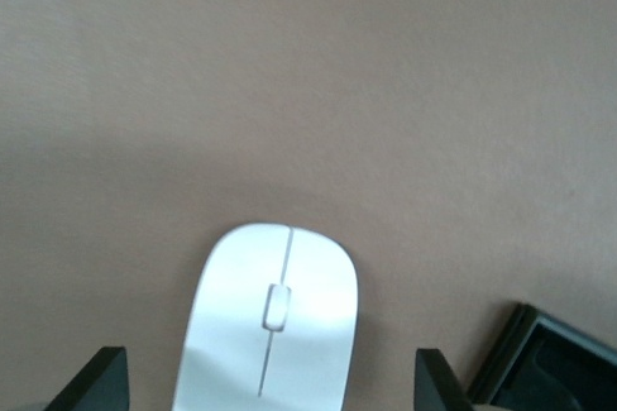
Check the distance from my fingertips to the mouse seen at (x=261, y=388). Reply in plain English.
The distance from the fingertips to the mouse seen at (x=261, y=388) is 0.5 centimeters.
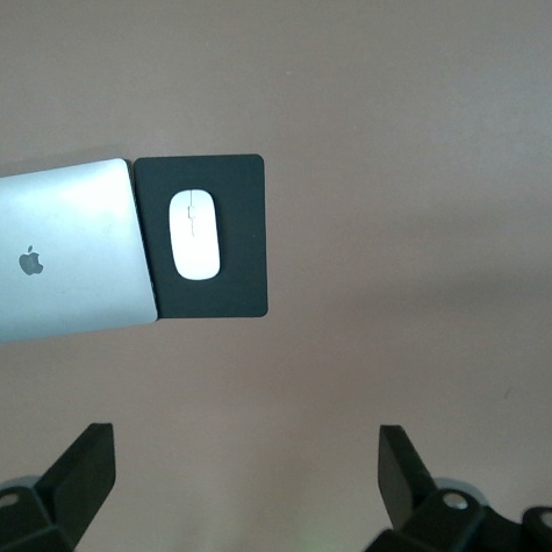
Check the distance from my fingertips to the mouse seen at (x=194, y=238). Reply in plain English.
The distance from the fingertips to the mouse seen at (x=194, y=238) is 43.2 centimeters.
